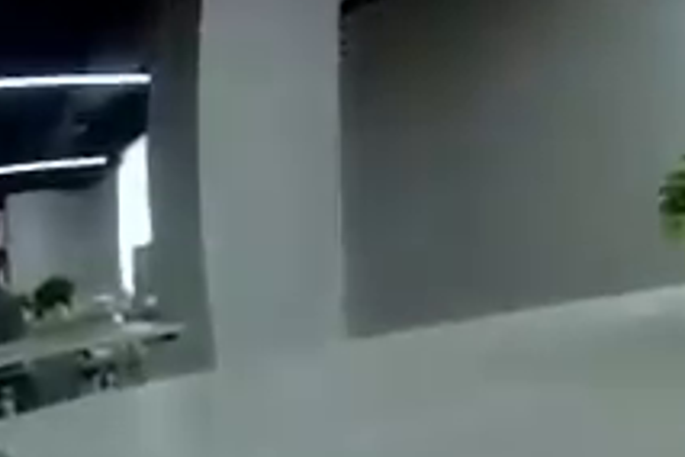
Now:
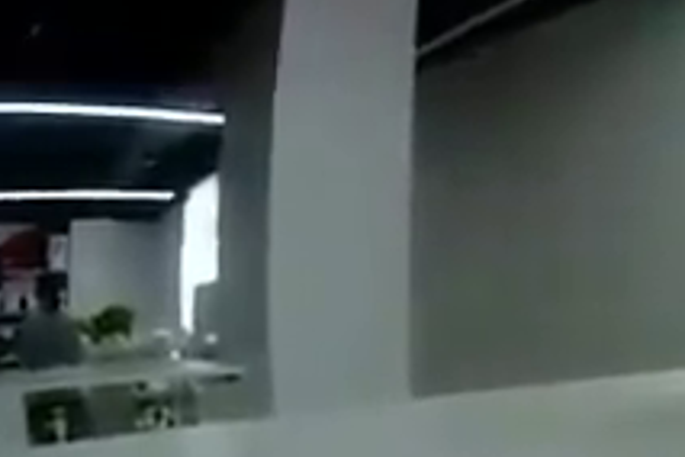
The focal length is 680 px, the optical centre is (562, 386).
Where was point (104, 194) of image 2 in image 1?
[38, 166]
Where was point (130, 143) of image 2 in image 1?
[62, 111]
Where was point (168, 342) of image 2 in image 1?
[110, 307]
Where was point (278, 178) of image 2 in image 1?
[206, 133]
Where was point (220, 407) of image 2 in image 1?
[163, 366]
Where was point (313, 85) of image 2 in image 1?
[237, 35]
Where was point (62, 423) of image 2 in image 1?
[11, 399]
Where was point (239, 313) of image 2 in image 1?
[177, 271]
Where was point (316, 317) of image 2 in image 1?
[252, 268]
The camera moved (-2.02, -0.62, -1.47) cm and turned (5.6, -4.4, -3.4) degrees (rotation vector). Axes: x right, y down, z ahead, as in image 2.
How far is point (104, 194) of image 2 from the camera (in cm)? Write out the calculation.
Match in image 1: (38, 166)
Lens distortion: too large to triangulate
Depth by eye: about 443.9 cm
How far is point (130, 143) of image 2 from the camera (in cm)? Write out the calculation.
Match in image 1: (62, 111)
Lens distortion: too large to triangulate
Depth by eye: about 437.0 cm
